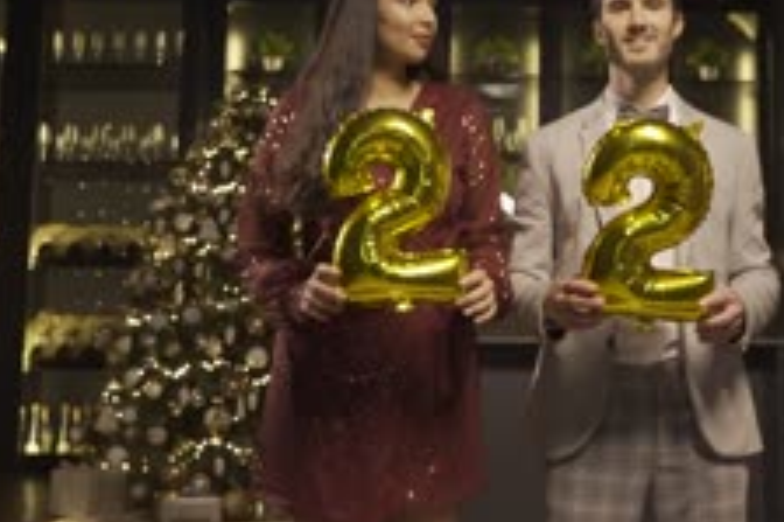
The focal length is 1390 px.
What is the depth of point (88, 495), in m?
4.598
